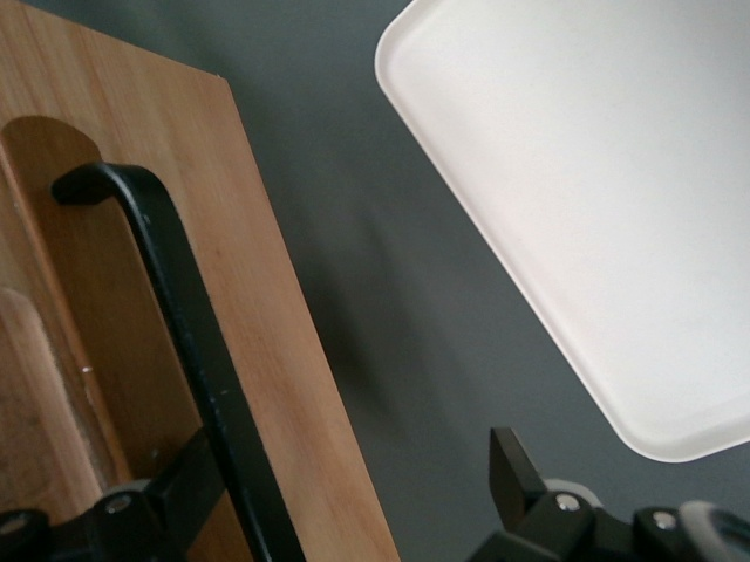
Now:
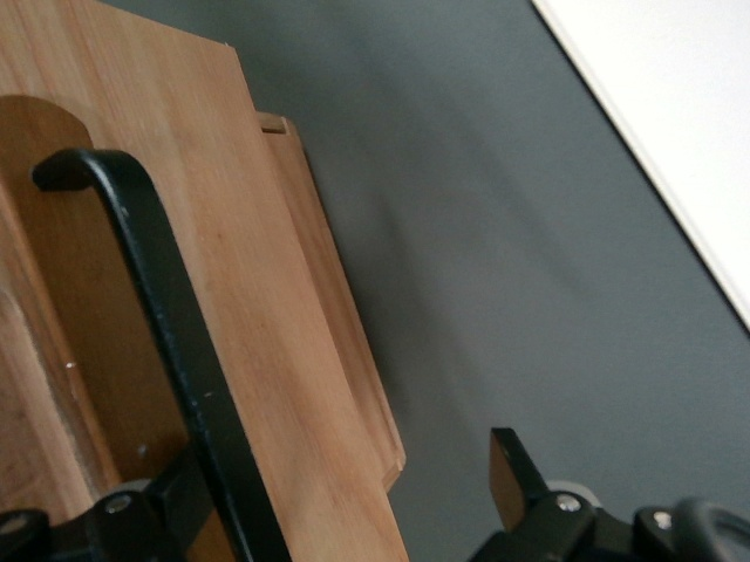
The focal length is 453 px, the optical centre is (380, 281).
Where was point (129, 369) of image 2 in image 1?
moved
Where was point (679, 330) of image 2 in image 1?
[524, 370]
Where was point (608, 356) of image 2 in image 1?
[472, 394]
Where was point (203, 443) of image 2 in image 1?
on the gripper
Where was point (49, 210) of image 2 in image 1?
moved
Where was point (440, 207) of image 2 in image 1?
[328, 266]
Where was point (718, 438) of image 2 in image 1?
[563, 463]
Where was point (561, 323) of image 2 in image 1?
[433, 366]
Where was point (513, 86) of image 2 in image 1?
[380, 164]
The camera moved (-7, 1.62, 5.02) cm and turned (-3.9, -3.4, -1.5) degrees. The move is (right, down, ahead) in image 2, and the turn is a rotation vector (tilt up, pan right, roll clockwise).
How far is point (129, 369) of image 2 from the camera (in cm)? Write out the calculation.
Same point in image 1: it moved, so can't triangulate
Depth by eye: about 13.7 cm
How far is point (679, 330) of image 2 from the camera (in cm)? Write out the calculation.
Same point in image 1: (524, 370)
Lens distortion: small
With the camera's turn undone = (524, 370) rotated by (3.9, 3.4, 1.5) degrees = (550, 344)
Disparity in x = 550 - 679 = -129 px
Pixels from centre = 550 - 380 = 170 px
Depth = (focal length * move right - pixels from centre * move ahead) / disparity = (453 * (-7) - 170 * 5.02) / (-129) = (-3171 - 853.4) / (-129) = -4024.4 / (-129) = 31.2 cm
